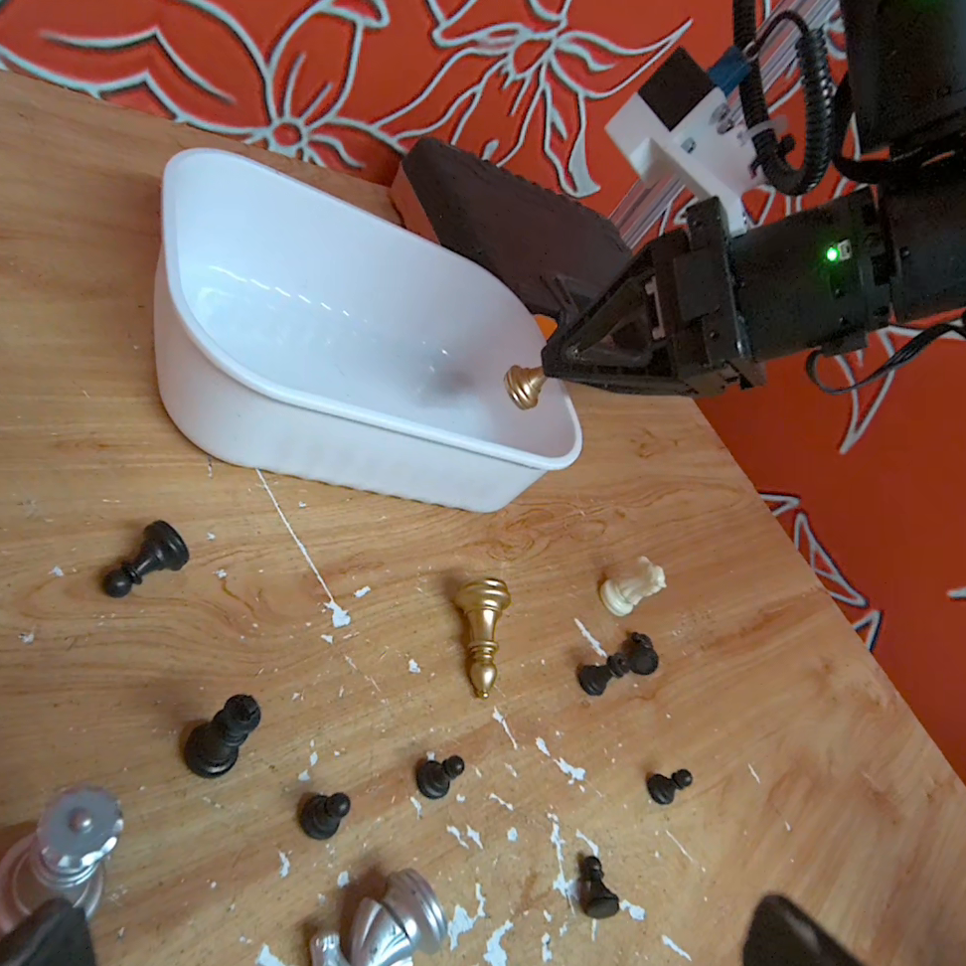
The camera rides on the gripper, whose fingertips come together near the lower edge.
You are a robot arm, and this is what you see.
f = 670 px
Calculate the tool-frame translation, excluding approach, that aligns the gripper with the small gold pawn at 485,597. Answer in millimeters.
right 37 millimeters; down 88 millimeters
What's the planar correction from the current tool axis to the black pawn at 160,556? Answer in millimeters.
left 102 millimeters; down 35 millimeters
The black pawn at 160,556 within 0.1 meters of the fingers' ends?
no
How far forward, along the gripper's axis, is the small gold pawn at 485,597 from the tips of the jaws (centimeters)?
23.6 centimeters
